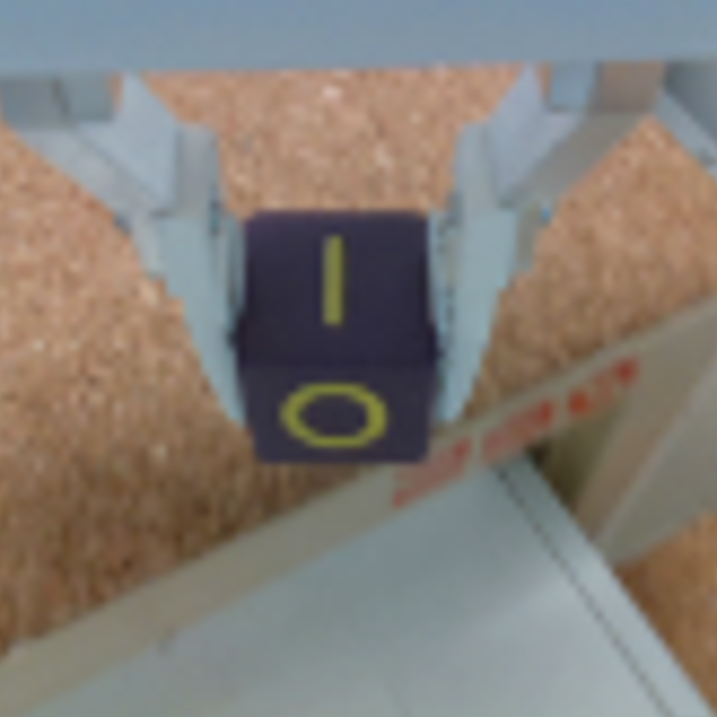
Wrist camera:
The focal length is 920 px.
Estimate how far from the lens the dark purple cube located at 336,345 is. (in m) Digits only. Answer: 0.167
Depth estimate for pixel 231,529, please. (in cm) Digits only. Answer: 21.4
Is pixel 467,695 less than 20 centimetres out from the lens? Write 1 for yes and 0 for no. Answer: 0
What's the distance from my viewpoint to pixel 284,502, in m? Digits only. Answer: 0.217
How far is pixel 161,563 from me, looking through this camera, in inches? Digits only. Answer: 8.3
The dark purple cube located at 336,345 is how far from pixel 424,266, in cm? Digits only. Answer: 2.4
